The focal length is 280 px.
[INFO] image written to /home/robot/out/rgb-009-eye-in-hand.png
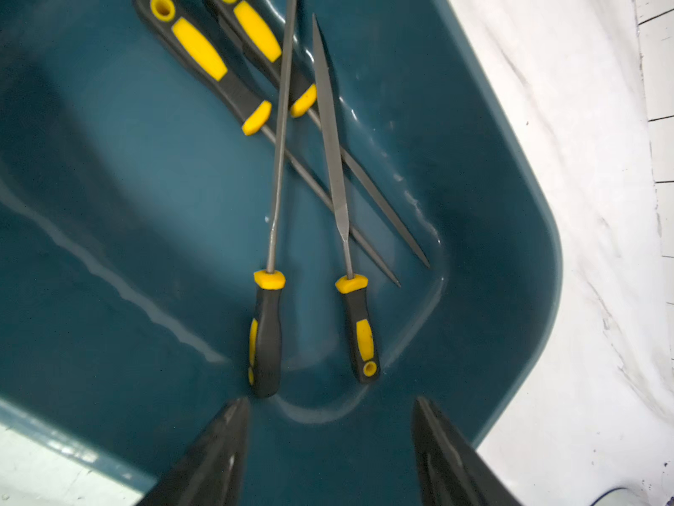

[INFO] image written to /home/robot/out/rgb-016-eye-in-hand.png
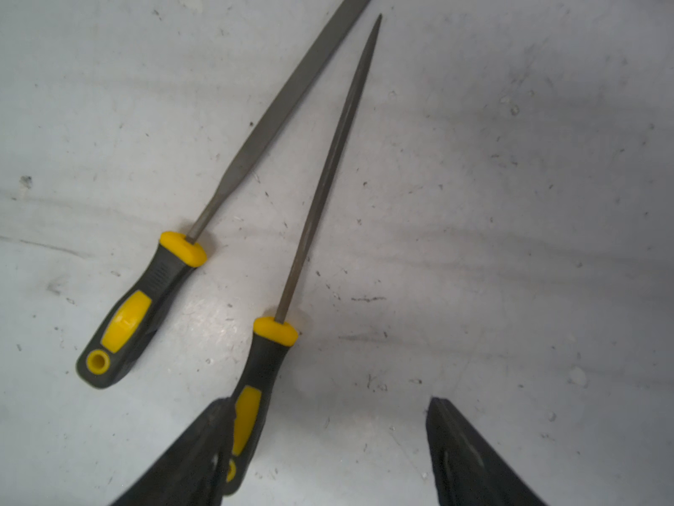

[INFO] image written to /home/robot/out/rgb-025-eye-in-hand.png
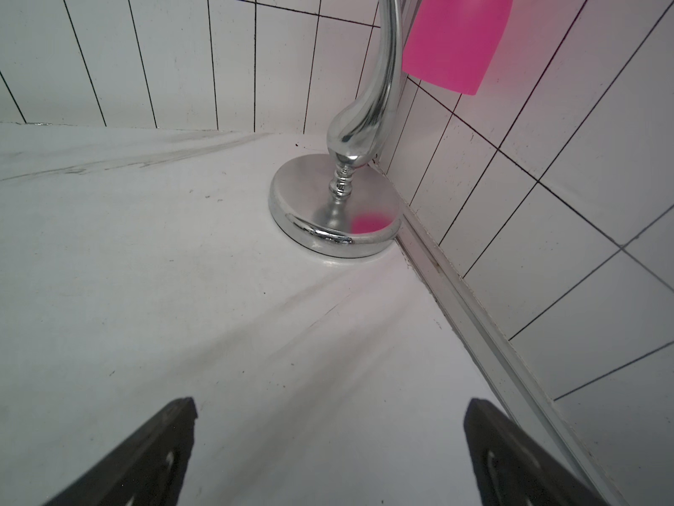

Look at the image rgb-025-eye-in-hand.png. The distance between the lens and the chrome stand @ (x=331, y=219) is 279 mm.
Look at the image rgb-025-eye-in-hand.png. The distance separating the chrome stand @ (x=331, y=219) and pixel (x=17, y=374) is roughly 235 mm.
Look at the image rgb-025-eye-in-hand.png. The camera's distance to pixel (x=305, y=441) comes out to 168 mm.
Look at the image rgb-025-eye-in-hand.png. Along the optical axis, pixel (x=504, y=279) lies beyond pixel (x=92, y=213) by 52 mm.
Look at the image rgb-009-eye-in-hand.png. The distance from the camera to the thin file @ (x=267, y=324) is 136 mm.
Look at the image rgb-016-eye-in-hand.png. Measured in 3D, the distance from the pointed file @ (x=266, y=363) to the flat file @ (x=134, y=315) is 50 mm.
